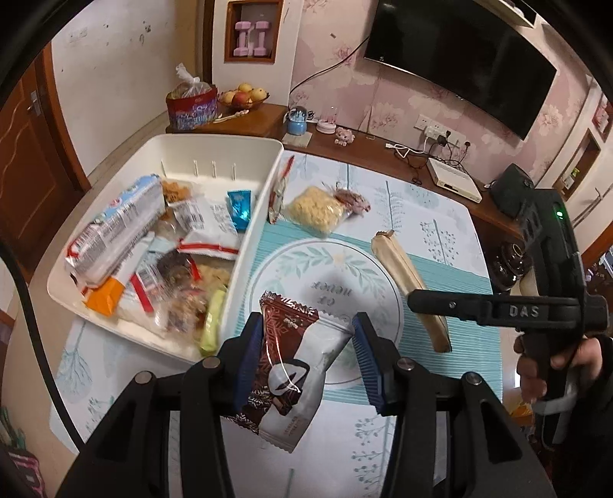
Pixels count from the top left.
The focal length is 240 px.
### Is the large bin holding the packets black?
No, it's white.

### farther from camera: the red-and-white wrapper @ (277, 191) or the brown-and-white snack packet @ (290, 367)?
I think the red-and-white wrapper.

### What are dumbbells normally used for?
They are lifted for exercise to build strength.

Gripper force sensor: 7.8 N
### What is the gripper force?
7.8 N

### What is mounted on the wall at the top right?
A flat-screen TV

